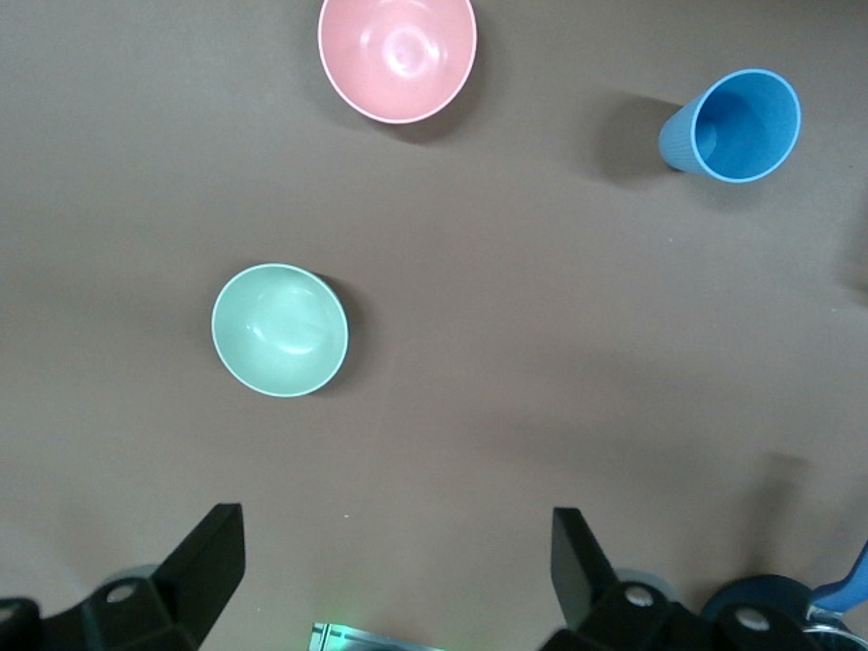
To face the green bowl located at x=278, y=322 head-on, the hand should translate 6.1 inches left and 0.8 inches up.
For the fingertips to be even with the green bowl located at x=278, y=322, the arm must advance 15.9 inches.
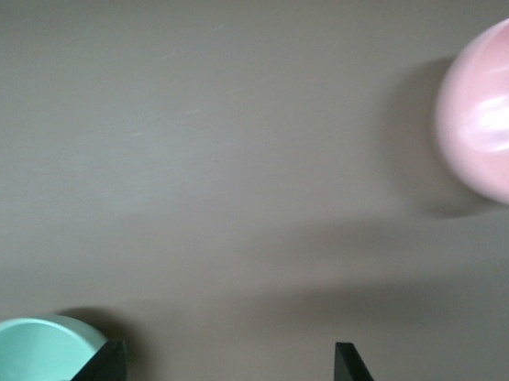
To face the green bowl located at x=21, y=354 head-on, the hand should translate 8.1 inches left and 3.2 inches down.
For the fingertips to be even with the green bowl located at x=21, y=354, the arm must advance 6.1 inches.
